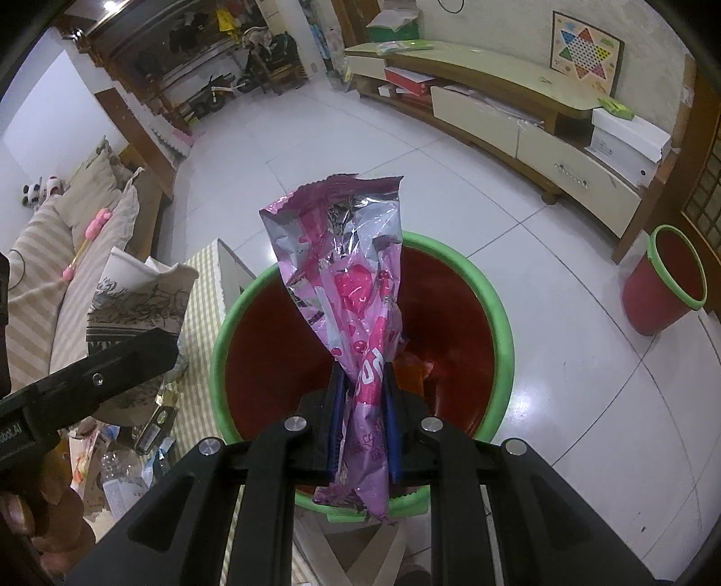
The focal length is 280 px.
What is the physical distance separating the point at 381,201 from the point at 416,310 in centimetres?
21.4

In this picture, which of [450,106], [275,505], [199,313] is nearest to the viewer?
[275,505]

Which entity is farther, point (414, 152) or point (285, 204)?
point (414, 152)

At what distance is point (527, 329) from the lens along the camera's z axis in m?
0.616

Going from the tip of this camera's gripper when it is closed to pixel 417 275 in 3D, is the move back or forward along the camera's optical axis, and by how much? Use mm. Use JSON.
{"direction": "forward", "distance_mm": 137}

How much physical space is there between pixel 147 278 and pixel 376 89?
1782 mm

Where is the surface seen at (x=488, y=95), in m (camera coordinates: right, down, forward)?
(0.472, -0.775, 0.730)

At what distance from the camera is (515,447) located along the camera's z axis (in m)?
0.064

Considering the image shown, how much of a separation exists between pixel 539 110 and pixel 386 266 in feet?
2.966

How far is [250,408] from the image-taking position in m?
0.231

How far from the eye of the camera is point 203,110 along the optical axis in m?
2.847

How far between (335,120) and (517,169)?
1.145 m

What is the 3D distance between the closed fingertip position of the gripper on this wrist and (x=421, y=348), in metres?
0.255

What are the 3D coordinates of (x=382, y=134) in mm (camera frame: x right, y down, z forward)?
(107, -854, 1203)

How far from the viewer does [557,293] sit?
631 millimetres

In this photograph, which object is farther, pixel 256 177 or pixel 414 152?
pixel 256 177

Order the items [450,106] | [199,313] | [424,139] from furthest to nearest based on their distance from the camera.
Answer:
[424,139] > [450,106] > [199,313]

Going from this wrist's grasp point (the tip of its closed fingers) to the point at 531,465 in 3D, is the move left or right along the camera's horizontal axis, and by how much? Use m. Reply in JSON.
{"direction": "right", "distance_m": 0.045}

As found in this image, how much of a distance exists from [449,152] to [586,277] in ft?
2.472

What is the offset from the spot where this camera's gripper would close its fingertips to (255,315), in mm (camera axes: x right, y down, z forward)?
(-104, -26, 128)

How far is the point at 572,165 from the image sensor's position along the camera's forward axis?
581mm

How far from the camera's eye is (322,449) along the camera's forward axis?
72 millimetres

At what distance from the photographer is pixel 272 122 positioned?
5.658 ft

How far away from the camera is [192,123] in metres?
2.879

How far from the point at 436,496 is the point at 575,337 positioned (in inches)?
29.40

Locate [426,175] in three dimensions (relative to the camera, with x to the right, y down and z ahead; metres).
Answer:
(0.251, -0.499, 0.970)

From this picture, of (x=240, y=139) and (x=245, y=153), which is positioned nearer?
(x=245, y=153)
